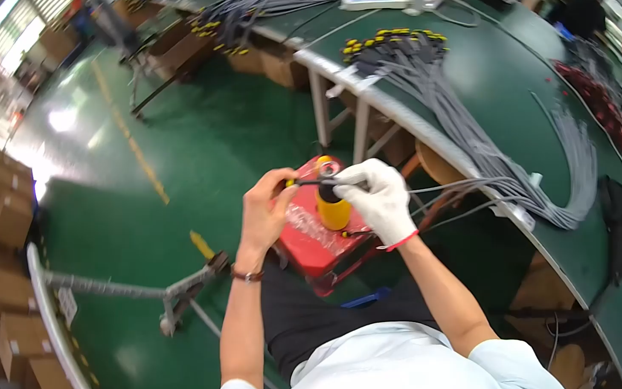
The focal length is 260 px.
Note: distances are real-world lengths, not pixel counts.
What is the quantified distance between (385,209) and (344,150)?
1057mm

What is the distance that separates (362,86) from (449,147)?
20.8 centimetres

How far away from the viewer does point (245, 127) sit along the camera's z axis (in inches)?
51.96

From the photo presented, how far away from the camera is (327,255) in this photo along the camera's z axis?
2.156 feet

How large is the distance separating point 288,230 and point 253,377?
16.39 inches

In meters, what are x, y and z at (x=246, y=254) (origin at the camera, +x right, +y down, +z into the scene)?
(-0.089, 0.081, 0.346)

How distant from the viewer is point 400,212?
360 millimetres

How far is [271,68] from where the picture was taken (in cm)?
130.2

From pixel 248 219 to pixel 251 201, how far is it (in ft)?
0.085

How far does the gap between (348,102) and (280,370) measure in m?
1.073

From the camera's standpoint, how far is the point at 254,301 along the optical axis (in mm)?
352

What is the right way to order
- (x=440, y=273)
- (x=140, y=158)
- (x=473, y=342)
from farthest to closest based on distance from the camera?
(x=140, y=158), (x=440, y=273), (x=473, y=342)

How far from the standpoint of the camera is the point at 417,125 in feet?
1.477

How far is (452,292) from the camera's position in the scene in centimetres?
32.2

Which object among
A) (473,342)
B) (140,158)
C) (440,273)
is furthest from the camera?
(140,158)

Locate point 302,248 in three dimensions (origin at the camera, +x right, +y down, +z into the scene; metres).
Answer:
(-0.021, 0.139, 0.665)

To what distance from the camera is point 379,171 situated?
1.221 ft

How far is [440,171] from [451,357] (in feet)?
1.907

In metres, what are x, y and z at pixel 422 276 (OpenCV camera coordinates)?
(0.166, 0.119, 0.351)

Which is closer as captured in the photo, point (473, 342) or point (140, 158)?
point (473, 342)

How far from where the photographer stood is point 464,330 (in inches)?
12.00

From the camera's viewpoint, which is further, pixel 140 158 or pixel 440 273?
pixel 140 158
